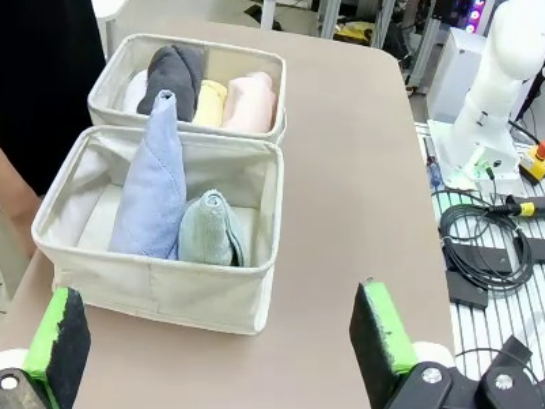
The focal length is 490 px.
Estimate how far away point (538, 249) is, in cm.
87.8
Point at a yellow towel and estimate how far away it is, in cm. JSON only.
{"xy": [214, 94], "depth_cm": 82.7}
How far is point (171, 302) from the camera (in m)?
0.56
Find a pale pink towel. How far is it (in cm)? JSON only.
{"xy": [250, 105], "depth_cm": 76.6}
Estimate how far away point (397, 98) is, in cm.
99.9
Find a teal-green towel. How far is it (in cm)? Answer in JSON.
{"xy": [211, 234], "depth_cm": 51.6}
